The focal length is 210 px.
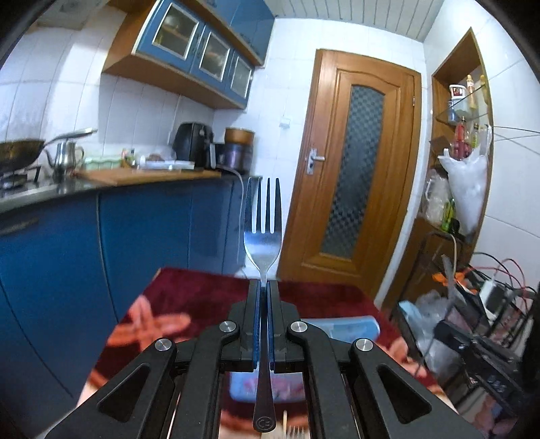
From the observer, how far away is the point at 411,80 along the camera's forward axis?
96.4 cm

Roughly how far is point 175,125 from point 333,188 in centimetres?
117.6

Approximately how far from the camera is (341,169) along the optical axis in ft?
4.312

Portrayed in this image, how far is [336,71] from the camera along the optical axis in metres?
1.105

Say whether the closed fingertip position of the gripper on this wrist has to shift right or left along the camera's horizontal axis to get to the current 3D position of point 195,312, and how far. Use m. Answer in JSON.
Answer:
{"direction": "left", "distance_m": 0.136}

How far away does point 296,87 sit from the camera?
4.259ft

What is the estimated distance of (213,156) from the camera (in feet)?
3.668

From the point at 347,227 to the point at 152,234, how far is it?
1233 mm

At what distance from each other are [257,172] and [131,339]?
147.3cm

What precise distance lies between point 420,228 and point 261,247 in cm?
134.9

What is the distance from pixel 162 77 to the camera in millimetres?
786

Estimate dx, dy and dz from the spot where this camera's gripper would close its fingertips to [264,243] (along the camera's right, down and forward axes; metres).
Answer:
(-0.001, -0.026, 0.001)

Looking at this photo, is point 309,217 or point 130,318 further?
point 309,217

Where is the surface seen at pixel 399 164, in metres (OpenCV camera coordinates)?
(0.943, -0.463, 1.191)

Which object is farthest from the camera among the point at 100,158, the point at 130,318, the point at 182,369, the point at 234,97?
the point at 234,97

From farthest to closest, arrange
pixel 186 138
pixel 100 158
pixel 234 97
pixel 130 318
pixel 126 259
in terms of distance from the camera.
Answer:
pixel 234 97 > pixel 186 138 > pixel 100 158 > pixel 126 259 > pixel 130 318

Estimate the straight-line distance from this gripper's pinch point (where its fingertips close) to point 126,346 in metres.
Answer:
0.288

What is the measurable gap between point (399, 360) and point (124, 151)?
1365mm

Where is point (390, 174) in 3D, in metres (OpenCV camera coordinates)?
(0.871, -0.397, 1.229)

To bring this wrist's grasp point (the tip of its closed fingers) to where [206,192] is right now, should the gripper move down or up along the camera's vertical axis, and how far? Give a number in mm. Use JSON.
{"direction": "up", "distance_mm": 222}

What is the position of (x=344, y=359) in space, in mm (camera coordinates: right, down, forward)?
(30, 49, 64)

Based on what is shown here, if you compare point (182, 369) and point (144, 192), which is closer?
point (182, 369)

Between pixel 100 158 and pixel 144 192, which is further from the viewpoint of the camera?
pixel 100 158

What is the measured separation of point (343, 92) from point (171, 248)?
144.8cm

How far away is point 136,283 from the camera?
0.672 meters

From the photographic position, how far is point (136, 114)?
0.885 metres

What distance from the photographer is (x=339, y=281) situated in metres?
1.489
